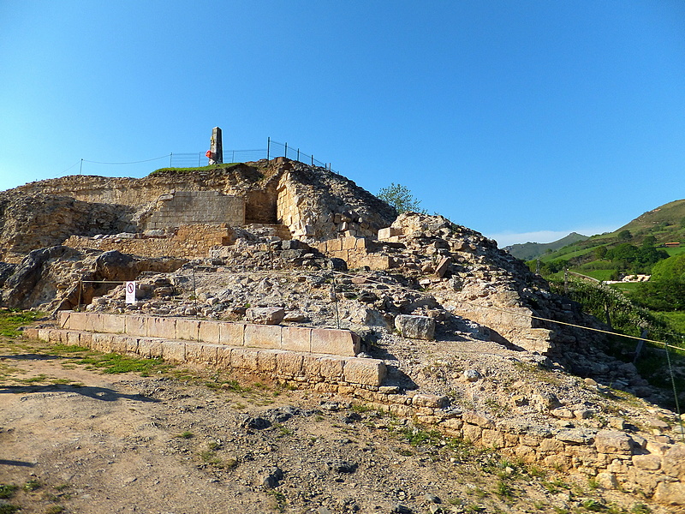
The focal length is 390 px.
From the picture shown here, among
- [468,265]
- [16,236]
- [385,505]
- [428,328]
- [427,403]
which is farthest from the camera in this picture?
[16,236]

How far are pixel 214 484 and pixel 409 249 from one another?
821cm

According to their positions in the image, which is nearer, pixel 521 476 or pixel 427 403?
pixel 521 476

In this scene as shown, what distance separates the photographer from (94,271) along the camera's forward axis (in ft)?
39.0

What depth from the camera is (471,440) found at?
4410mm

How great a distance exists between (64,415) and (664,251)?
240 feet

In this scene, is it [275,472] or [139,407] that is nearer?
[275,472]

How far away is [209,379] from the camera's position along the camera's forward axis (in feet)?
20.1

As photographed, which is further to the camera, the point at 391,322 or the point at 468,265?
the point at 468,265

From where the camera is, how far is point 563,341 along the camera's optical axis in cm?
870

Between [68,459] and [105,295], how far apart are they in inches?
316

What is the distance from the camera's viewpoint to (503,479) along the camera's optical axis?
3.75 m

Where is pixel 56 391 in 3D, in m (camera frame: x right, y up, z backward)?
(-3.98, -1.87, -5.42)

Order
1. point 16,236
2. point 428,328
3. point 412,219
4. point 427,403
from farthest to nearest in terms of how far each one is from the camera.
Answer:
point 16,236 > point 412,219 > point 428,328 > point 427,403

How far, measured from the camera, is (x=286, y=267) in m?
9.99

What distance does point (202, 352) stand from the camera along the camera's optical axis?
6797mm

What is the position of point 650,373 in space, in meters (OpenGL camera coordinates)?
(6.69, -2.52, -8.45)

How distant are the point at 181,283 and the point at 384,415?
6.81 m

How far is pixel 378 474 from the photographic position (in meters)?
3.71

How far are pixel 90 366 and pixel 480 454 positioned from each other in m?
6.55

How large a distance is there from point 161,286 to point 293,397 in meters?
5.82

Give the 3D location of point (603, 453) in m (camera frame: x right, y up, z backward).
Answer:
(2.52, -1.90, -3.76)

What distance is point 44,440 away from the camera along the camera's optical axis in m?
3.88
